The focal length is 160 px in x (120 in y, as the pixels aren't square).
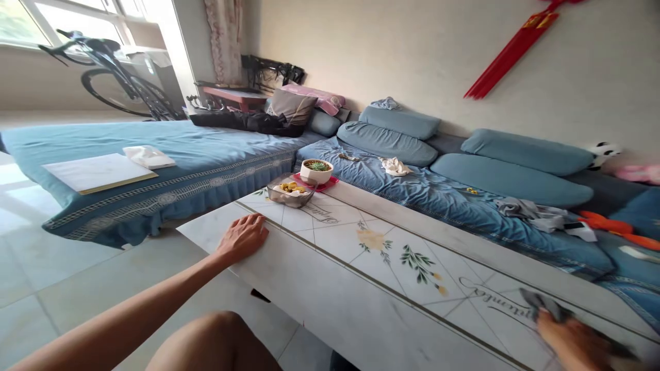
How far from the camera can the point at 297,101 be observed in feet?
4.62

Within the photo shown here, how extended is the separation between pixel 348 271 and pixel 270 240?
0.740 feet

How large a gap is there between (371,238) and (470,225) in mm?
795

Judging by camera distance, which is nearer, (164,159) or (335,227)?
(335,227)

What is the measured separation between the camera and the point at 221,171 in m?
0.82

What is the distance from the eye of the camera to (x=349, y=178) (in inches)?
42.64

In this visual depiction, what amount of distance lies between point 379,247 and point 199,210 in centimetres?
85.9

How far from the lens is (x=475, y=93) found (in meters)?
1.15

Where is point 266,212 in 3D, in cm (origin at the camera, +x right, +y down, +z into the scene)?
(-18.4, 12.1, 52.9)

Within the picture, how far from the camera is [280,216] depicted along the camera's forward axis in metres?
0.52

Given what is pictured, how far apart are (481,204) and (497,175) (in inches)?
18.30

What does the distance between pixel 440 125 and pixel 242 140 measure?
1.54 meters

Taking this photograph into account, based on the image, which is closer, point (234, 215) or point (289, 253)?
point (289, 253)

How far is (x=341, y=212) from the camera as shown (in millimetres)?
592

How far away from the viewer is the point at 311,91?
1.45 metres

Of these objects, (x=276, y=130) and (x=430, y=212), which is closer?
(x=430, y=212)

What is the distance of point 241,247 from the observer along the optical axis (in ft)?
1.22

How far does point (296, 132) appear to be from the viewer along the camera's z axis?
1347mm

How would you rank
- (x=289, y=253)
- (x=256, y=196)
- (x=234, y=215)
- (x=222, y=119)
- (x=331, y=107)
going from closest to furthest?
(x=289, y=253)
(x=234, y=215)
(x=256, y=196)
(x=222, y=119)
(x=331, y=107)

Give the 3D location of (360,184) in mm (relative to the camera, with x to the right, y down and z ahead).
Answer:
(251, 1, 1064)

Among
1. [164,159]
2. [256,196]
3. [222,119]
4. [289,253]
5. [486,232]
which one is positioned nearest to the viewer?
[289,253]

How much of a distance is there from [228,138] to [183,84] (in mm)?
1290

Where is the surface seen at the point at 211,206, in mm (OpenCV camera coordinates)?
(-595, 160, 859)
